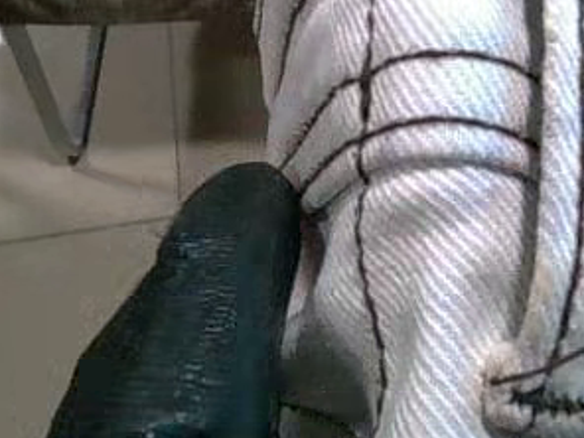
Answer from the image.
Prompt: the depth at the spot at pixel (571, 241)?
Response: around 6.0 cm

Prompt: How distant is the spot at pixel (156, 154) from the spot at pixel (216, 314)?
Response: around 101.4 cm

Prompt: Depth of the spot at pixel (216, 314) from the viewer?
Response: around 7.4 cm

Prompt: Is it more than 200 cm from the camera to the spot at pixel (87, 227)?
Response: no

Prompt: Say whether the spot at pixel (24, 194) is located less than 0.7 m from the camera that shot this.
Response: no

